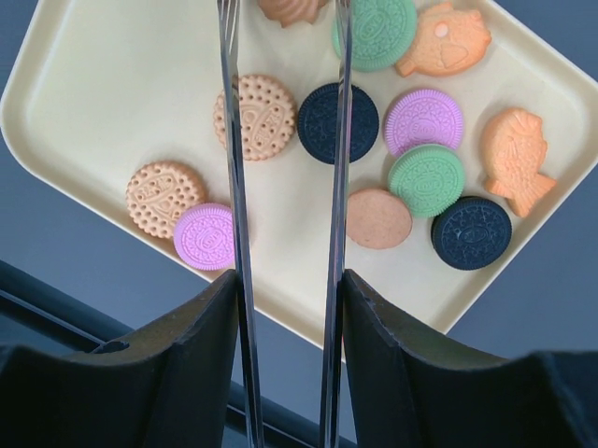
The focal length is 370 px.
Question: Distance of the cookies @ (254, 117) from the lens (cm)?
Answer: 20.7 cm

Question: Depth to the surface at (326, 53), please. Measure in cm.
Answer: 20.6 cm

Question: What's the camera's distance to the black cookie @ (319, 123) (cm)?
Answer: 20.6 cm

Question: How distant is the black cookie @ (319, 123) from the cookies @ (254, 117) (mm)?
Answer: 37 mm

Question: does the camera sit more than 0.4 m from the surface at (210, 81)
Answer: no

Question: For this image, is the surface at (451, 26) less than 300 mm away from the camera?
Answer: yes

